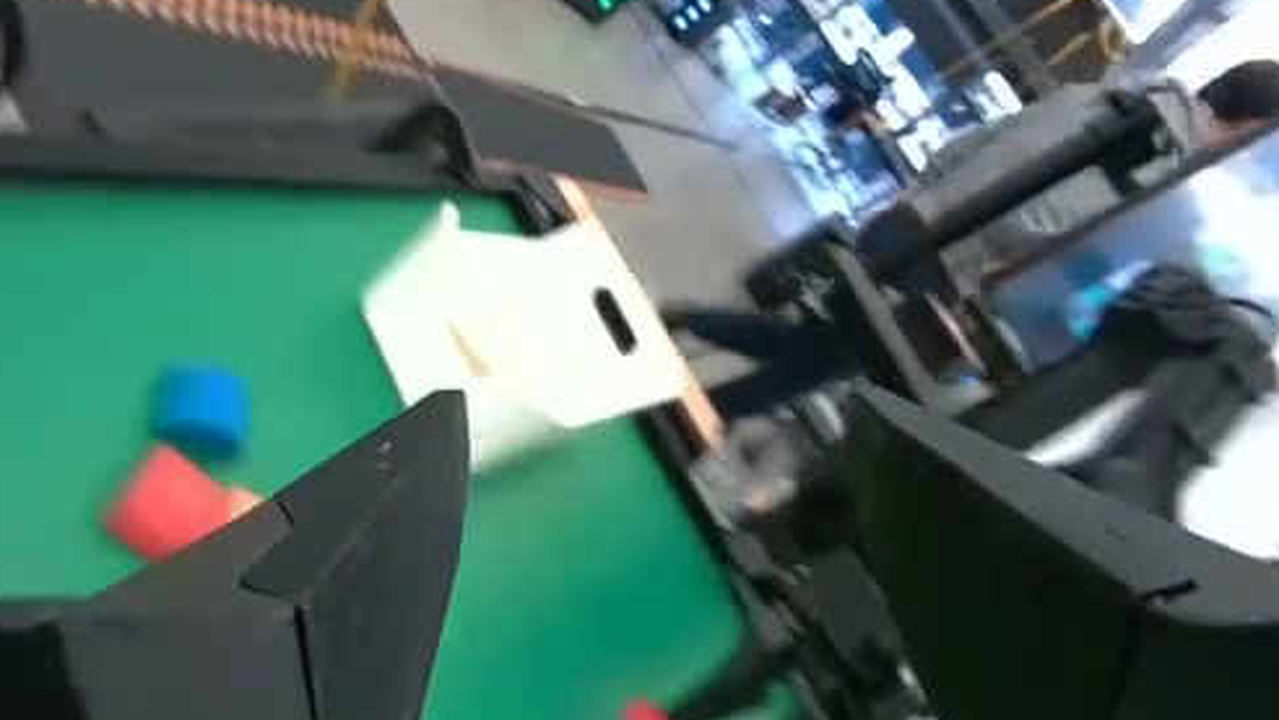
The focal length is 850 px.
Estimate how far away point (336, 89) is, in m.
2.261
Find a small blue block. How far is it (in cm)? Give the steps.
Position in the image: (196, 422)
Edges: (155, 404), (248, 417)
Span in the image = √((248 - 155)² + (417 - 404)²) = 94 px
Actual span ≈ 3.7 cm
Distance = focal length · actual span / span in the image = 850 · 3.7 / 94 = 33.5 cm
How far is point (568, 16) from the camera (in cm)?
434.8
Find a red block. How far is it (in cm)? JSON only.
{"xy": [167, 513], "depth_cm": 30.7}
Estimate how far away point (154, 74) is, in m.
1.721
